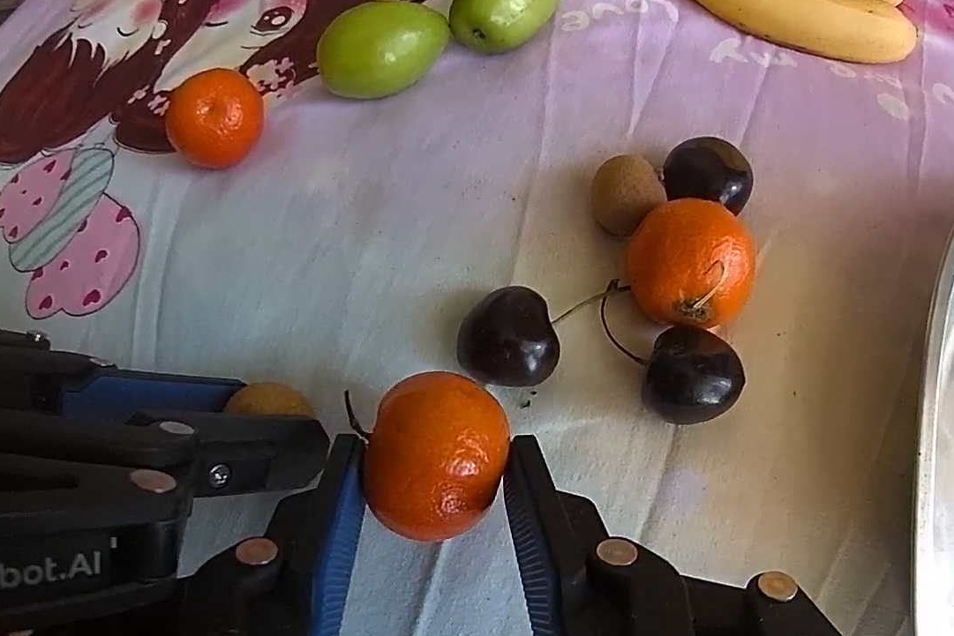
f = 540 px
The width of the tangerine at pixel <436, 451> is 1.1 in.
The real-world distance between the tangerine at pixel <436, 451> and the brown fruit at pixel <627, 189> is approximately 3.9 in.
